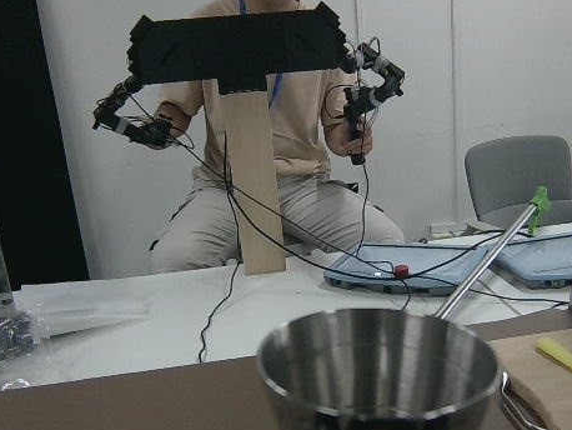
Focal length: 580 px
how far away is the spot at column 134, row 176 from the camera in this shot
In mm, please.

2520

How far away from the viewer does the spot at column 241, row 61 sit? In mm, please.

1199

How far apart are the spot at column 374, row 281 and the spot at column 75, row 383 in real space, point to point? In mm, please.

598

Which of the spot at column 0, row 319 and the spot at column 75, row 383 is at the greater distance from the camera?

spot at column 0, row 319

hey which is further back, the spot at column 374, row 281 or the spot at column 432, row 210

spot at column 432, row 210

